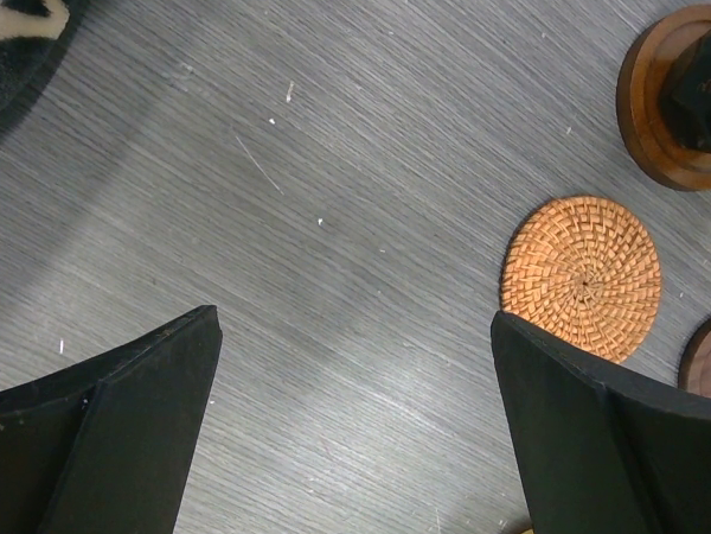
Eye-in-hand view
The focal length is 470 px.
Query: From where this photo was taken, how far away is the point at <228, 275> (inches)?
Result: Approximately 9.2 in
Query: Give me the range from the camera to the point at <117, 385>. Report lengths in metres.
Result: Approximately 0.087 m
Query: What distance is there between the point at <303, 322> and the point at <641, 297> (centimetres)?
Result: Approximately 20.4 cm
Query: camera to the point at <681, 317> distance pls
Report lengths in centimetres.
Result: Approximately 29.1 cm
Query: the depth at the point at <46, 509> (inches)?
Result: Approximately 2.7 in
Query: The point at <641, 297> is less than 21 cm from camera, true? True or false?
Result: False
